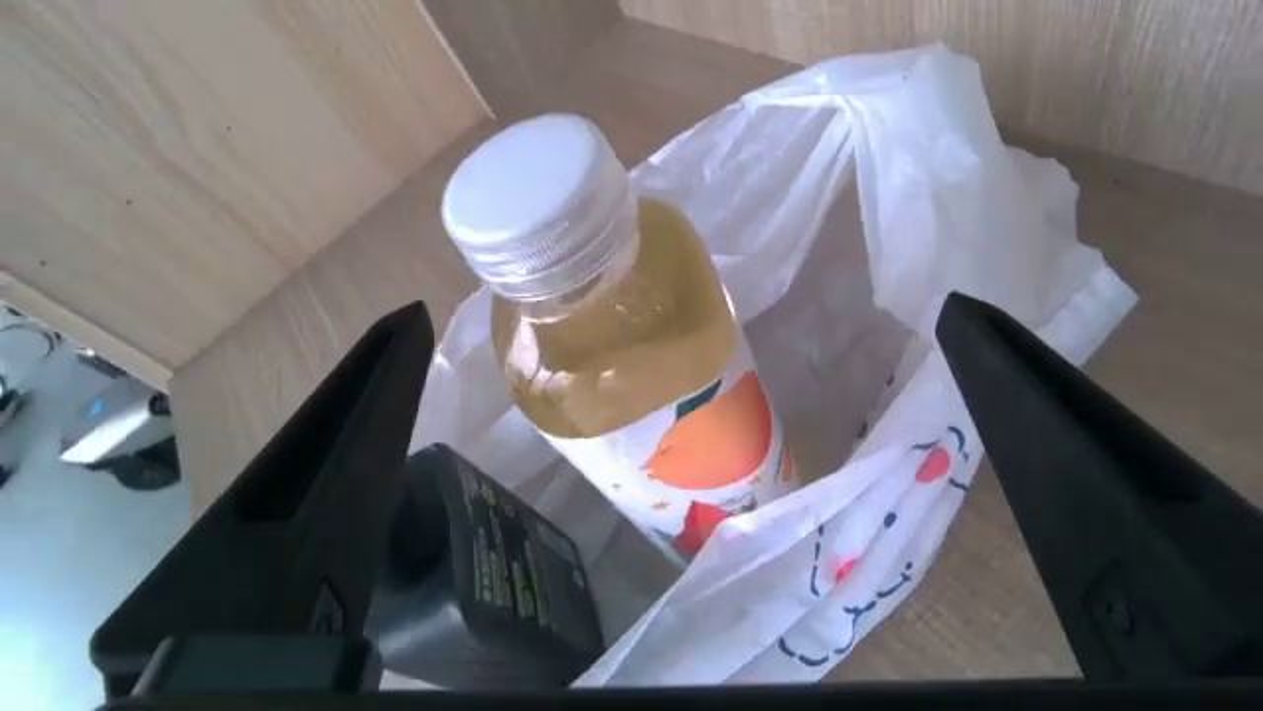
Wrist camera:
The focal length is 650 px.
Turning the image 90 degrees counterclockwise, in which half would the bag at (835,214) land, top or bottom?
top
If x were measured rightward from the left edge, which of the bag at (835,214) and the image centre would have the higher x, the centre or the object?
the object
